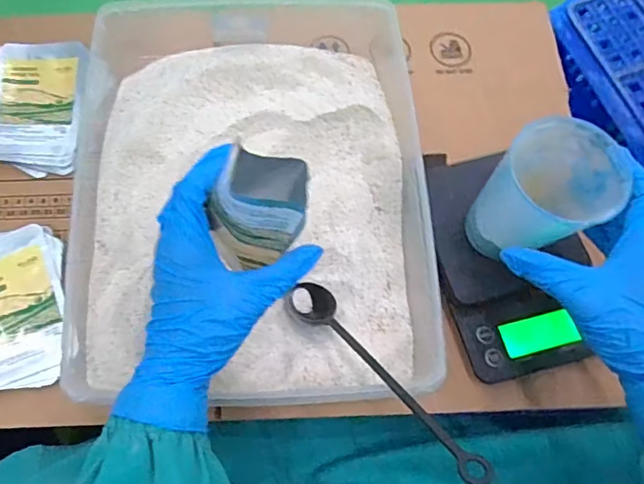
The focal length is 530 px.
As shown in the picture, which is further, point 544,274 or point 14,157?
point 14,157

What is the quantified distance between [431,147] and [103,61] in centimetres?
33.7

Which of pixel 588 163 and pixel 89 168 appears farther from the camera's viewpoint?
pixel 89 168

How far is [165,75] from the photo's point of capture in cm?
52.3

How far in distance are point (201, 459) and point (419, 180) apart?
275 millimetres

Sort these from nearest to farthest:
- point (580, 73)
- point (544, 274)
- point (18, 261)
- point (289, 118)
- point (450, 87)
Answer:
1. point (544, 274)
2. point (18, 261)
3. point (289, 118)
4. point (450, 87)
5. point (580, 73)

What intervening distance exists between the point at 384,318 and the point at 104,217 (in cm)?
25.6

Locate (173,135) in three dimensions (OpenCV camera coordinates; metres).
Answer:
(-0.142, -0.101, 0.493)

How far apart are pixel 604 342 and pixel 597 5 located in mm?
466

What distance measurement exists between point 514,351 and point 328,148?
24.1 centimetres

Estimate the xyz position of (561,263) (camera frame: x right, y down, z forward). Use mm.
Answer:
(159, 14, 379)

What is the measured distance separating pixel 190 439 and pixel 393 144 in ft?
1.009

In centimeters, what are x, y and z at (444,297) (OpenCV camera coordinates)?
(10.3, 4.8, 47.5)

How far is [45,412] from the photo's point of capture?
44.4 centimetres

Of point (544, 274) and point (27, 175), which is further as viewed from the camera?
point (27, 175)

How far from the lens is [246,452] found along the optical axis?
0.457 m

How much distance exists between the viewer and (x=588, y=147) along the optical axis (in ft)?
1.341

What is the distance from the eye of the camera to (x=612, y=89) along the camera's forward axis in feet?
2.030

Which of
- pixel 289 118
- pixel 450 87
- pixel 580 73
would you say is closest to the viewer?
pixel 289 118

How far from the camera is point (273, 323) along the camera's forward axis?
1.473 feet

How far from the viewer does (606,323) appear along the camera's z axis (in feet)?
1.203

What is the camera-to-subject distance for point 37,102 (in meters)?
0.510

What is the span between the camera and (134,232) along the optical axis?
1.460 feet
